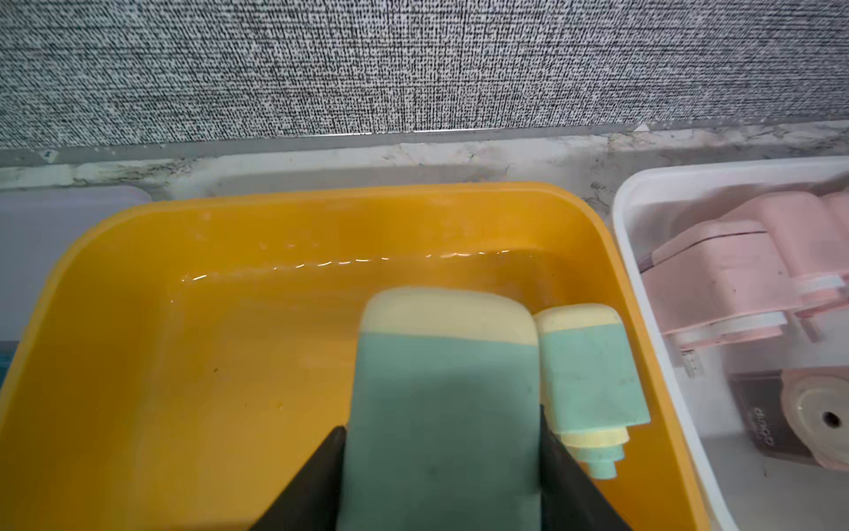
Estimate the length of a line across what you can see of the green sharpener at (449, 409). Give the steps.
True span ≈ 4.9 cm
Edges: (350, 409), (540, 409)
Apparent span = 540 − 350 = 190 px
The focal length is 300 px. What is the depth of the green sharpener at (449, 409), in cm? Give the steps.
Distance from the camera = focal length × true span / apparent span = 300 × 4.9 / 190 = 7.7 cm
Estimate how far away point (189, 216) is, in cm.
19.9
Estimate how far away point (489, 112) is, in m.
0.335
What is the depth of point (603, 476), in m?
0.158
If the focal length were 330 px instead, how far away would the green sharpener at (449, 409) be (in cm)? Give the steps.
Distance from the camera = focal length × true span / apparent span = 330 × 4.9 / 190 = 8.5 cm
